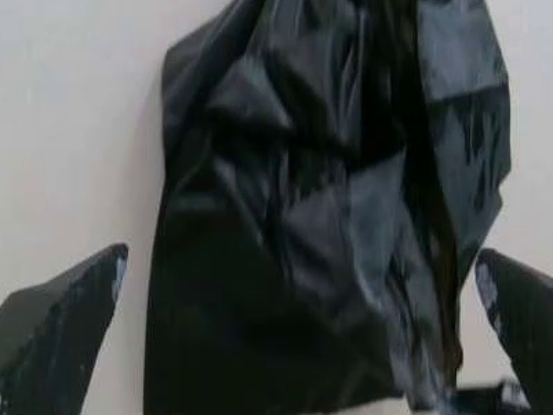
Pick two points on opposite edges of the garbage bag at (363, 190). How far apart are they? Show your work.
Actual size ~ 27.0 cm
Edge pixels: (166, 178), (500, 199)
Apparent size = sqrt((500 - 166)**2 + (199 - 178)**2) = 335 px
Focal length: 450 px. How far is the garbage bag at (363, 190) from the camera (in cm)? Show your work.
Distance = focal length * actual size / apparent size = 450 * 27.0 / 335 = 36.3 cm
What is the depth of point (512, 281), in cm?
11.0
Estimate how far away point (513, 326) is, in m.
0.109
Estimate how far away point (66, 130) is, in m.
0.334
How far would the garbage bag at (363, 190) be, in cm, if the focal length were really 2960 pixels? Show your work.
Distance = focal length * actual size / apparent size = 2960 * 27.0 / 335 = 238.6 cm
